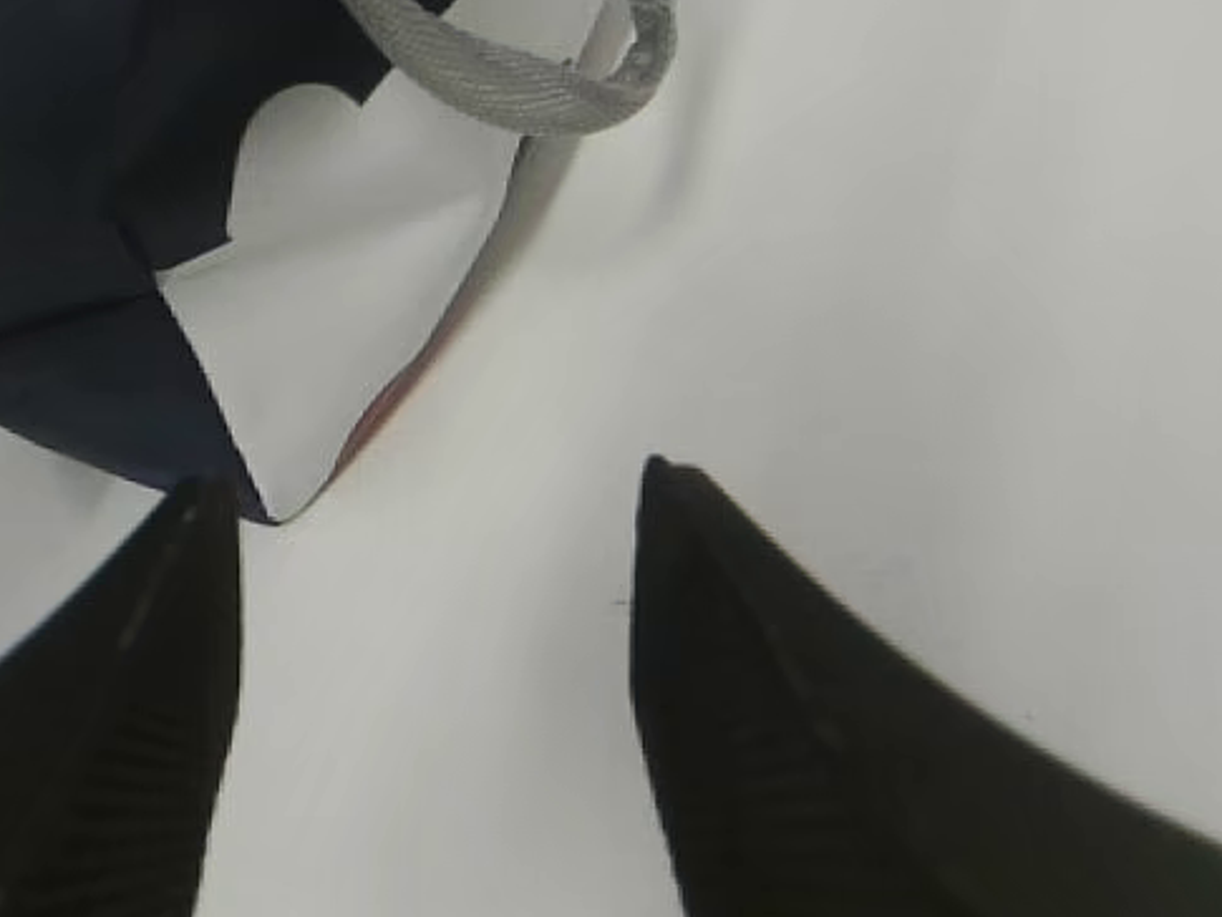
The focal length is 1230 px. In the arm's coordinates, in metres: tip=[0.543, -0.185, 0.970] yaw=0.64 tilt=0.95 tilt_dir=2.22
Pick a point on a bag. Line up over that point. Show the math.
Bag: pixel (71, 54)
Where the gripper would land: (434, 823)
Error right in the image ≈ -0.054 m
Error up in the image ≈ 0.091 m
Image right, in the arm's axes = (cos(yaw), sin(yaw)) = (cos(0.64), sin(0.64)) = (0.802, 0.597)
Image up, in the arm's axes = (-sin(yaw), cos(yaw)) = (-0.597, 0.802)
Move = error right * image right + error up * image up = -0.054 * (0.802, 0.597) + 0.091 * (-0.597, 0.802) = (-0.098, 0.041) m
Goal = tip + move = (0.543, -0.185) + (-0.098, 0.041) = (0.445, -0.144) m
Length of the move = sqrt((-0.098)^2 + 0.041^2) = 0.106 m
Lined up already (within 0.02 m)? 0.106 >= 0.02, so no
